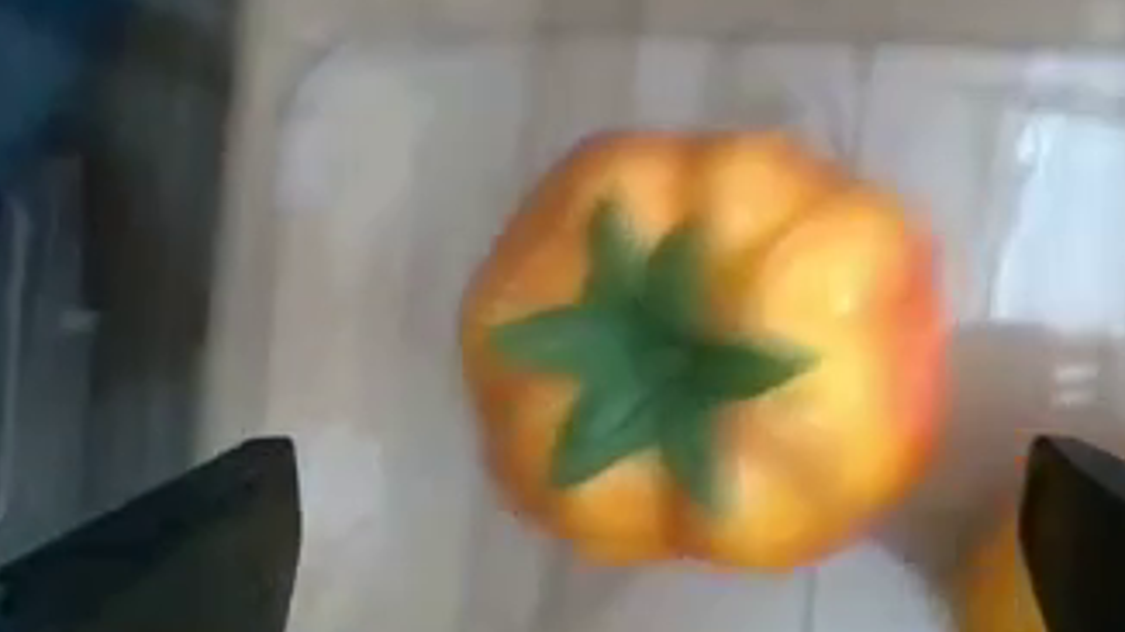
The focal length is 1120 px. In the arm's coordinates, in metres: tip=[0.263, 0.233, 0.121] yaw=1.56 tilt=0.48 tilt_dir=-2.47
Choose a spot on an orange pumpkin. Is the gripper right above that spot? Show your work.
Orange pumpkin: pixel (702, 347)
Spot straight below the gripper: (771, 428)
Error right in the image ≈ -0.010 m
Error up in the image ≈ 0.013 m
Image right, in the arm's axes = (cos(yaw), sin(yaw)) = (cos(1.56), sin(1.56)) = (0.011, 1.000)
Image up, in the arm's axes = (-sin(yaw), cos(yaw)) = (-1.000, 0.011)
Move = error right × image right + error up × image up = -0.010 × (0.011, 1.000) + 0.013 × (-1.000, 0.011) = (-0.013, -0.010) m
New position = tip + move = (0.263, 0.233) + (-0.013, -0.010) = (0.250, 0.223) m
Distance to move = √((-0.013)² + (-0.010)²) = 0.016 m
Lined up (within 0.02 m)? 0.016 < 0.02, so yes
